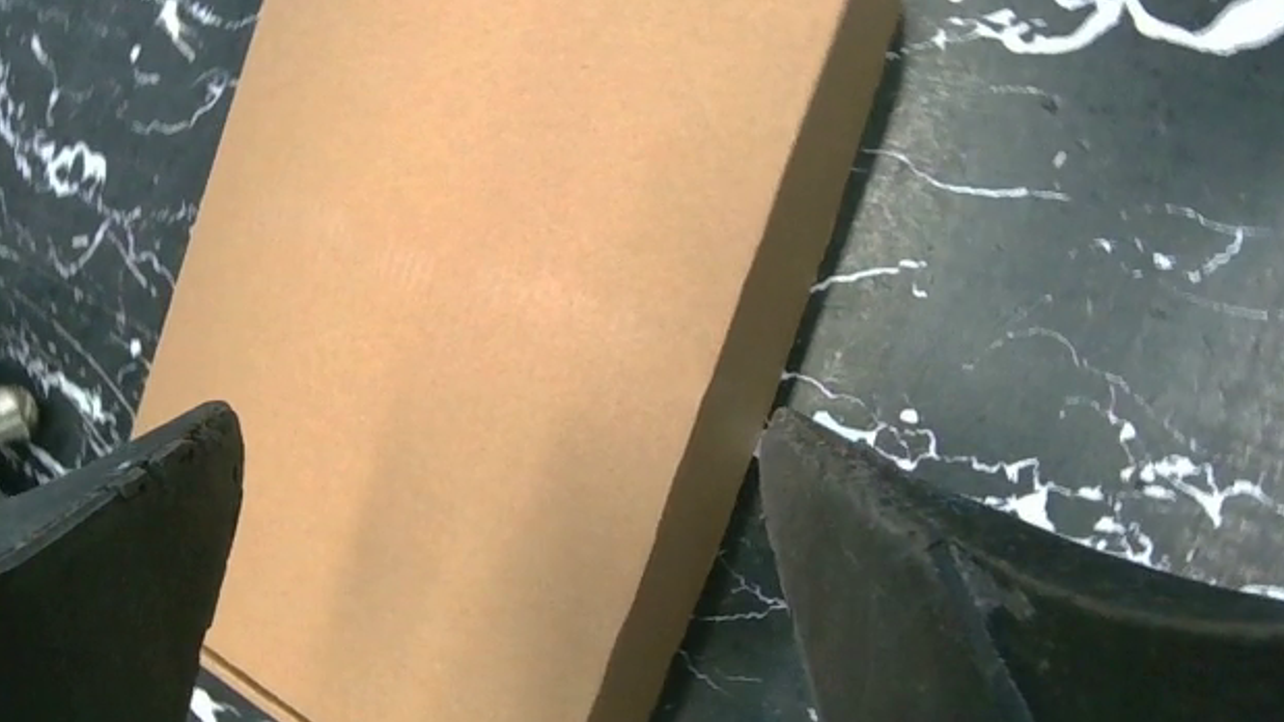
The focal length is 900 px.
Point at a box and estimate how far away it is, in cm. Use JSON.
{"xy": [519, 208], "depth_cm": 24.3}
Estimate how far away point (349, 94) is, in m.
0.272
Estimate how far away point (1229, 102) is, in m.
0.223
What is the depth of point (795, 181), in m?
0.222
